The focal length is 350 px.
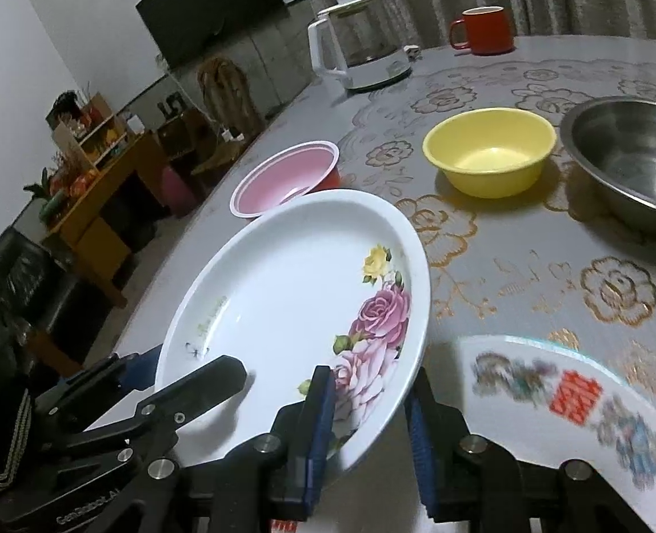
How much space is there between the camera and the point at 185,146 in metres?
2.426

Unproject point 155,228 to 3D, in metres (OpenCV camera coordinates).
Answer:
(-1.554, -0.348, 2.864)

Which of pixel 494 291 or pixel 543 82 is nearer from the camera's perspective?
pixel 494 291

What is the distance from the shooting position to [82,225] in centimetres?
209.4

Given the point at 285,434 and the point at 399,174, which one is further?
the point at 399,174

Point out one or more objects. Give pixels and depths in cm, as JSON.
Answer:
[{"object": "red mug", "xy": [482, 30], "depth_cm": 48.5}, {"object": "yellow bowl", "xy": [491, 150], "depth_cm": 30.2}, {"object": "white kettle", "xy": [359, 44], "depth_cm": 52.6}, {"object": "pink-lined red bowl", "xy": [285, 175], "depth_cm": 37.9}]

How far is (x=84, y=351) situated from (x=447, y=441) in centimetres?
278.9

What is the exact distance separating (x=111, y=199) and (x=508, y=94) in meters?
2.910

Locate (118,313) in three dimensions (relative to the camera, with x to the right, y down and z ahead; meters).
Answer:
(-1.559, 0.319, 2.248)

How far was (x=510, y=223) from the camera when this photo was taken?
24.3 centimetres

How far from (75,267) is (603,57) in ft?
9.601

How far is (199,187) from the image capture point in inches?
101.75

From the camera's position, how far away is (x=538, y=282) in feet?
0.654

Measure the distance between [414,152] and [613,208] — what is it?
0.221 metres

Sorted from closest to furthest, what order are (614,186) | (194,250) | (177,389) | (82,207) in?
(177,389)
(614,186)
(194,250)
(82,207)

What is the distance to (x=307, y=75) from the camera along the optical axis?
1918 millimetres

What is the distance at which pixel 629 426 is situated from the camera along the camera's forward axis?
0.093 meters

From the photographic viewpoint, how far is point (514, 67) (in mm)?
442
